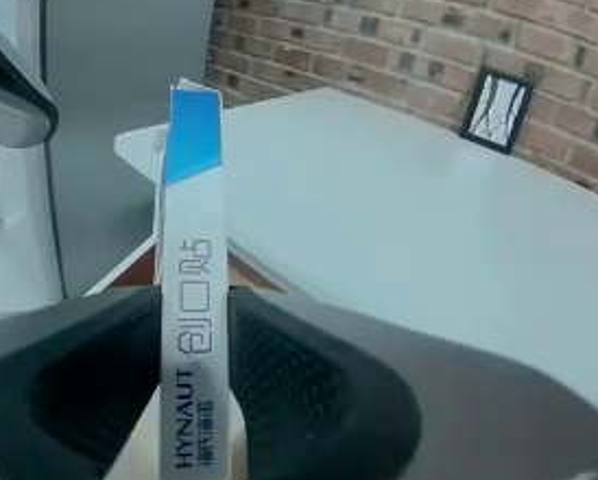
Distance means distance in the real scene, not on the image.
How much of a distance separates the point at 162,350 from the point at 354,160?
40.2cm

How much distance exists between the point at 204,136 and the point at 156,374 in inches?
3.50

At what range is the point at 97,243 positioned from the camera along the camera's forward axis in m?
0.845

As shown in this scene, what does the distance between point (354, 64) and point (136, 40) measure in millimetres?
525

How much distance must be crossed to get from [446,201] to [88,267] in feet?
2.997

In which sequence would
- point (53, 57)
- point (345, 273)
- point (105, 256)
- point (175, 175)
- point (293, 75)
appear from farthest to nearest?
point (105, 256) > point (293, 75) > point (53, 57) > point (345, 273) > point (175, 175)

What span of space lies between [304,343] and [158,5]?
800 mm

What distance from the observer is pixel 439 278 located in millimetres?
306

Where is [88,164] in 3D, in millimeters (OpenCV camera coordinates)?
(-492, -155, 664)

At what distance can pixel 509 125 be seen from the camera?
633mm

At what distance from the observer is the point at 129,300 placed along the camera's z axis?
0.098 meters

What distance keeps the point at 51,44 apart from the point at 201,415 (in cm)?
65.7

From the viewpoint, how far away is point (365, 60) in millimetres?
709

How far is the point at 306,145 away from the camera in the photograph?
1.524ft

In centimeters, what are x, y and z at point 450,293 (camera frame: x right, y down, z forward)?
(12.7, 4.8, 29.4)

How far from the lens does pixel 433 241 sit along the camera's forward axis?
1.158 ft

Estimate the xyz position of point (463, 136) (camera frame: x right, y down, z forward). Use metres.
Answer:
(0.354, -0.195, 0.677)

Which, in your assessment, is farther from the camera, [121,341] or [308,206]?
[308,206]

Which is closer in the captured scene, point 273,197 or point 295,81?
point 273,197

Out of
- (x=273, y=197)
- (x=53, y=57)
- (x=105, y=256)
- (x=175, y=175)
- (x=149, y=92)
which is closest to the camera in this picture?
(x=175, y=175)

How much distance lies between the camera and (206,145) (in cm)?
11.7

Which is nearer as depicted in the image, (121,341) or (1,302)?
(121,341)

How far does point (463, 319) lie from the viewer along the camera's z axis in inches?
10.72
